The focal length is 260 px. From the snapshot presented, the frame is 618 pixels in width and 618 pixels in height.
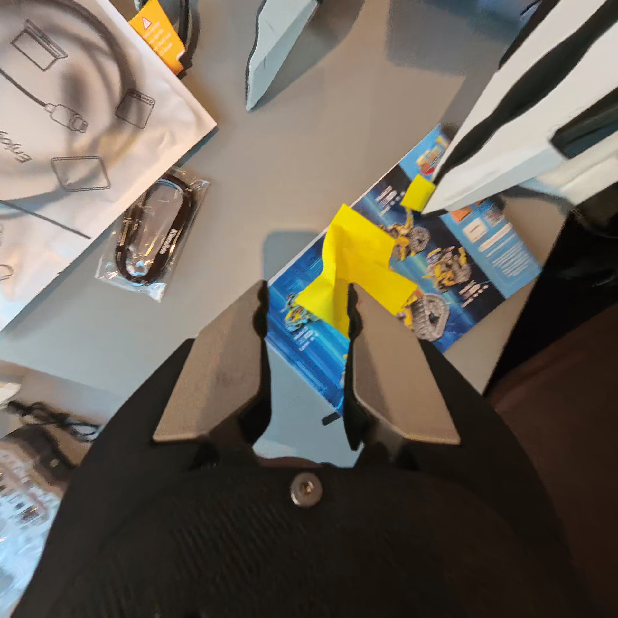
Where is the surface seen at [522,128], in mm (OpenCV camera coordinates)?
(86, -73, 104)

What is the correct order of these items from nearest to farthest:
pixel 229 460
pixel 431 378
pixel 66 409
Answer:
pixel 229 460, pixel 431 378, pixel 66 409

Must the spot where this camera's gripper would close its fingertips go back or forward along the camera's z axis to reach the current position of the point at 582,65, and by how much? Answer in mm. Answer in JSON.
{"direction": "back", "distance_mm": 62}

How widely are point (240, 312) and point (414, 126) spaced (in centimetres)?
17.6

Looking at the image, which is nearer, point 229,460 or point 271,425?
point 229,460

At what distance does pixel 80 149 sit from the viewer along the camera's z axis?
15.4 cm

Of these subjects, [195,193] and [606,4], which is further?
[195,193]

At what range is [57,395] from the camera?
275 mm

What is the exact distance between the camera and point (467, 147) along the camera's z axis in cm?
13.3

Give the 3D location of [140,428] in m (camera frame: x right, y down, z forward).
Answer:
(-0.042, 0.030, 0.064)

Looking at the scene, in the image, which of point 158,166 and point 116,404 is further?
point 116,404

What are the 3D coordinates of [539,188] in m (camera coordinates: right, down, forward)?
(0.112, -0.058, 0.125)

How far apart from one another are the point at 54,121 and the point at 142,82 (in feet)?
0.18

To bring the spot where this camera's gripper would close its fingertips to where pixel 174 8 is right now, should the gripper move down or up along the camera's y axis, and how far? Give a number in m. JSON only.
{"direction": "up", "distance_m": 0.171}

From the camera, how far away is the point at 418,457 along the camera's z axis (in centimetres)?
5.9

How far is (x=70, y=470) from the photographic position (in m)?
0.28

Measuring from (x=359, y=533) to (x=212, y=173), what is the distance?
0.652 feet

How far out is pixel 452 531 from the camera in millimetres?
45

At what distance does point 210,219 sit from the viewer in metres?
0.18

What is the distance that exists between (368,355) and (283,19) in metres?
0.17

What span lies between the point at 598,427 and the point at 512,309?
3.71 inches

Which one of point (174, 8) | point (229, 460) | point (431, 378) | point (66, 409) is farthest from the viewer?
point (66, 409)

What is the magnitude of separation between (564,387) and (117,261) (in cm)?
34.8

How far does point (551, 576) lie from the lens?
0.141 ft

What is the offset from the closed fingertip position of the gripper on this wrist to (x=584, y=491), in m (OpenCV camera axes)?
(0.180, 0.133, 0.017)

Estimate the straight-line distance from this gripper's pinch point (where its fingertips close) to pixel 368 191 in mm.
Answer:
82

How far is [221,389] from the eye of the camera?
0.07 meters
